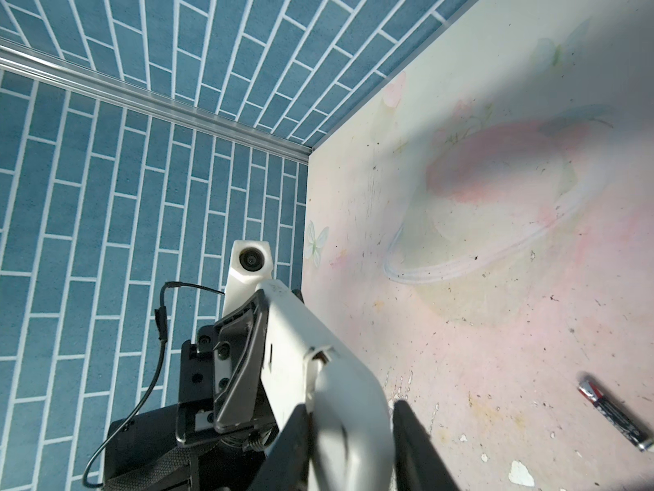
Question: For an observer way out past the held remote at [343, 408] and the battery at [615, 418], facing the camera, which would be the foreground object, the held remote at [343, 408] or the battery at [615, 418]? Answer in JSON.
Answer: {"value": "the battery"}

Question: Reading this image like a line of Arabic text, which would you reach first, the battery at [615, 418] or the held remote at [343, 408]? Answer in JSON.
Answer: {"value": "the battery"}

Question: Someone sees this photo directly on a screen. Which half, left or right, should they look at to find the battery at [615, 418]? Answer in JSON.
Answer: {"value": "right"}

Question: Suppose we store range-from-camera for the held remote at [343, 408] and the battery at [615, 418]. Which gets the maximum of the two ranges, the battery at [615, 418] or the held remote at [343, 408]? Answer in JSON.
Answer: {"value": "the battery"}

